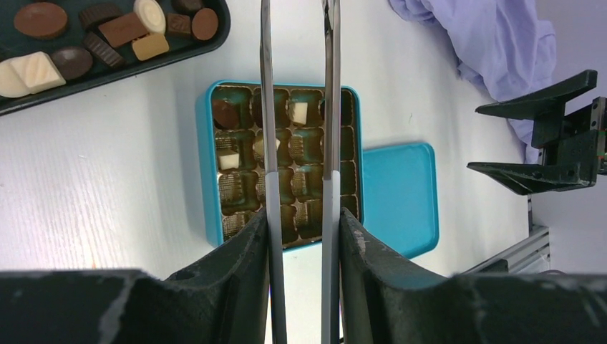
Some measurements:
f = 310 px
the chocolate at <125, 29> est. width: 2.2 cm
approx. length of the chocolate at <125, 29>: 3.5 cm
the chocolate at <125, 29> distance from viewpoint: 28.6 cm
